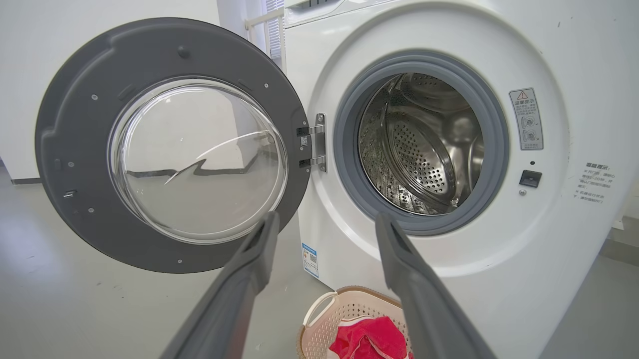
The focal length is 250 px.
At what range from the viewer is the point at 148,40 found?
34.3 cm

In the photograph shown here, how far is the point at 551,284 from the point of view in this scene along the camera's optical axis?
1.066 ft

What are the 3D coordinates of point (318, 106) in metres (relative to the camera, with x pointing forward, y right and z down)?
(0.545, 0.003, -0.160)

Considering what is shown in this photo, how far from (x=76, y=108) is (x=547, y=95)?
0.60 metres

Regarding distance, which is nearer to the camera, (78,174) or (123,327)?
(78,174)

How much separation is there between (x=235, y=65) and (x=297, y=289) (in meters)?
0.62

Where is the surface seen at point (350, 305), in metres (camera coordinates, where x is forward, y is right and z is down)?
(0.563, 0.076, 0.291)

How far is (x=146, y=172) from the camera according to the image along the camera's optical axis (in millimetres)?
363

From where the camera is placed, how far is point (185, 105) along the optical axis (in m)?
0.37

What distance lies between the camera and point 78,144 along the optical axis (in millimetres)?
333

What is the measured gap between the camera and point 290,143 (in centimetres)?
51.2

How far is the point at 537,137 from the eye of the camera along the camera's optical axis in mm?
305

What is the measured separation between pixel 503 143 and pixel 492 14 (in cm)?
16.3

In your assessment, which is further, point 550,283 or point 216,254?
point 216,254

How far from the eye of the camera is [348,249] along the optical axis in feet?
1.98

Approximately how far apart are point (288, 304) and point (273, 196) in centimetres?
36.7

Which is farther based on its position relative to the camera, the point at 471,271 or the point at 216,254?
the point at 216,254
